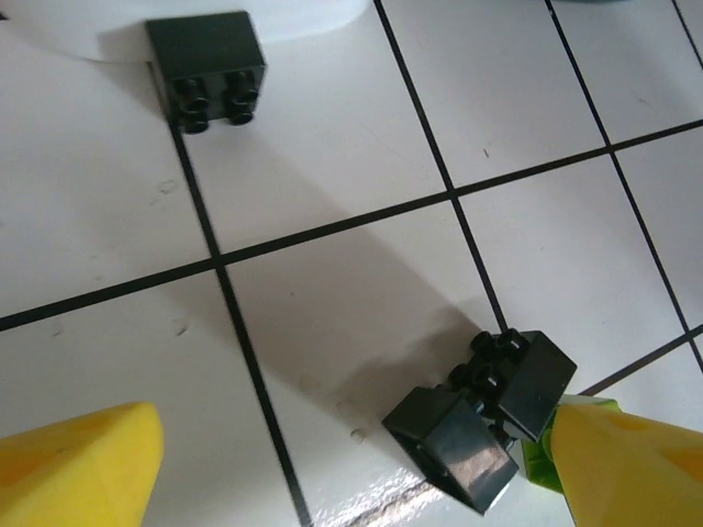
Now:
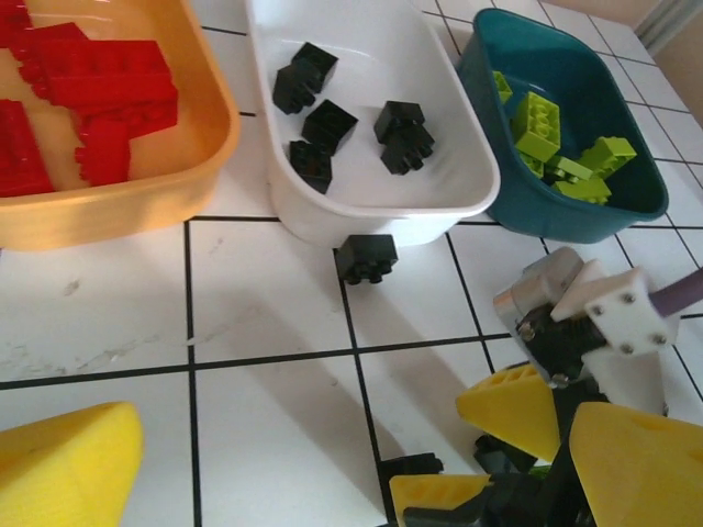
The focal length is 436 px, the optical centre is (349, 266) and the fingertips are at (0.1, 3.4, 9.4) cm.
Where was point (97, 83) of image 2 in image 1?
out of view
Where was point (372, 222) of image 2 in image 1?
out of view
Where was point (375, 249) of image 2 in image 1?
[207, 50]
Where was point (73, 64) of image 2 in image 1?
out of view
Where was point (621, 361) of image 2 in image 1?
out of view
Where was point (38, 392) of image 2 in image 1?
out of view
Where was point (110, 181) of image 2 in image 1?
out of view
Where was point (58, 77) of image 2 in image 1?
out of view
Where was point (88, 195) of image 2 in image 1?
out of view
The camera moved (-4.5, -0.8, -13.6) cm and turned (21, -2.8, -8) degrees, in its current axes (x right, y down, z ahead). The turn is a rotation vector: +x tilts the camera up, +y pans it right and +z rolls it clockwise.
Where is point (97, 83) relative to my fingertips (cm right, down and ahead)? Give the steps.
Same point in image 1: out of view, so can't triangulate
Depth: about 24.4 cm
Right of the camera: about -14.3 cm
Down from the camera: about -10.3 cm
Offset = (right, down, depth) - fingertips = (-14.3, -10.3, 24.4) - (0.1, 3.4, 9.4) = (-14.4, -13.7, 15.0) cm
Between the fingers? no
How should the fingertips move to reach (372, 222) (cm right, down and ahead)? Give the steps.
Same point in image 1: out of view, so can't triangulate
Depth: about 26.9 cm
Right of the camera = (x - centre x) * depth / focal length = (372 - 349) * 26.9 / 436 = 1.4 cm
Down from the camera = (y - centre y) * depth / focal length = (222 - 266) * 26.9 / 436 = -2.7 cm
Offset = (right, down, depth) - fingertips = (1.4, -2.7, 26.9) - (0.1, 3.4, 9.4) = (1.3, -6.1, 17.5) cm
Between the fingers? no
